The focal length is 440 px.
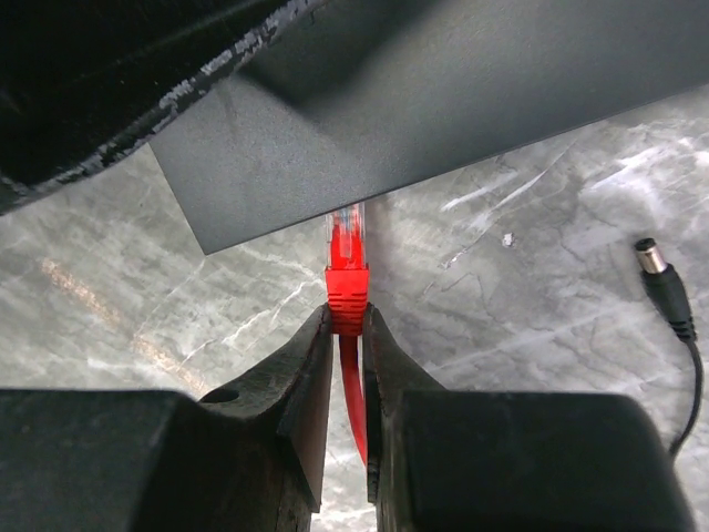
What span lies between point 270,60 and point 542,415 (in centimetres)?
10.6

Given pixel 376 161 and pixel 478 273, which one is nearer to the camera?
pixel 376 161

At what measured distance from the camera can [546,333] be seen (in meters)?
0.145

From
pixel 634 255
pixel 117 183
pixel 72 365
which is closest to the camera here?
pixel 634 255

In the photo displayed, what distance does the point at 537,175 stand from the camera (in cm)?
12.9

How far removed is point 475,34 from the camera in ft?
0.338

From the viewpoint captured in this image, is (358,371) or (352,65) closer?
(352,65)

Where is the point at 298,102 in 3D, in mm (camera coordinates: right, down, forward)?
(-17, -42, 114)

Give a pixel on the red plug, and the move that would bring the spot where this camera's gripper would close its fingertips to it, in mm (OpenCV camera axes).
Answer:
(347,277), offset (1, -14, -14)

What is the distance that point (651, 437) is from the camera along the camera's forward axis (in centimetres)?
3.3

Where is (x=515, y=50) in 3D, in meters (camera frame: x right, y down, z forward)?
(0.037, -0.051, 0.104)

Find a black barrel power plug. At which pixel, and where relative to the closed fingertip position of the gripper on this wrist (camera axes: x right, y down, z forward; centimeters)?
(661, 277), offset (9.3, -1.4, -2.3)

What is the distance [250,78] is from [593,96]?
0.086 metres

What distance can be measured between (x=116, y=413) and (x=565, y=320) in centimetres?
13.9

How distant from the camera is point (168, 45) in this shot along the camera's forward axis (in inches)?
2.45

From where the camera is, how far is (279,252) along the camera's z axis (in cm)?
15.6

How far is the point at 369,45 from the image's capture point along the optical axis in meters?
0.106

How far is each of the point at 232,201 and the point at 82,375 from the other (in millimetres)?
136

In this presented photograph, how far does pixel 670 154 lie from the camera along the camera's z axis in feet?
0.391
